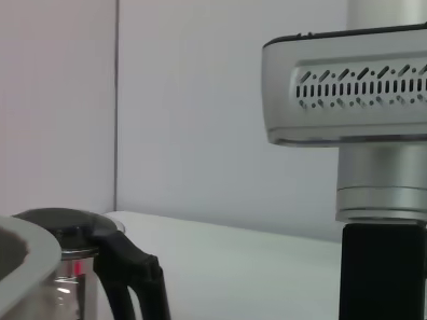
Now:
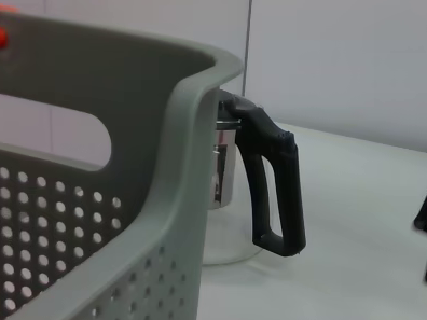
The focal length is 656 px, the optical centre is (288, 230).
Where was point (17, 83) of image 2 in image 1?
out of view
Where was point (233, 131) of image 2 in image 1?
[91, 259]
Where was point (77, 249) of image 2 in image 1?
out of view
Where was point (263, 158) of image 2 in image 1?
[126, 285]
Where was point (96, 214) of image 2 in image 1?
out of view
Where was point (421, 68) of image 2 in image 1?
[295, 155]
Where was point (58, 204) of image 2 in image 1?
out of view
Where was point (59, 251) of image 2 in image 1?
out of view
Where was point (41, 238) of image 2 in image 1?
out of view
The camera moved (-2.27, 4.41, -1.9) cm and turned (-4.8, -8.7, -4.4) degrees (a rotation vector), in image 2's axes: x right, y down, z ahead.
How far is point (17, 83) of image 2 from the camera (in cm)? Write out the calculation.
Same point in image 1: out of view, so can't triangulate
Depth ≈ 29.6 cm
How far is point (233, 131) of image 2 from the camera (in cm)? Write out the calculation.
Same point in image 1: (91, 259)
Lens distortion: small
With the camera's turn undone = (91, 259) rotated by (4.8, 8.7, 4.4) degrees = (196, 193)
Parallax in y = 193 - 131 = 62 px
Pixels from centre = 193 - 230 = -37 px
Depth = (focal length · move down - pixels from centre · move ahead) / parallax = (656 · 4.41 - (-37) · (-1.9)) / 62 = (2892.96 - 70.3) / 62 = 2822.66 / 62 = 45.5 cm
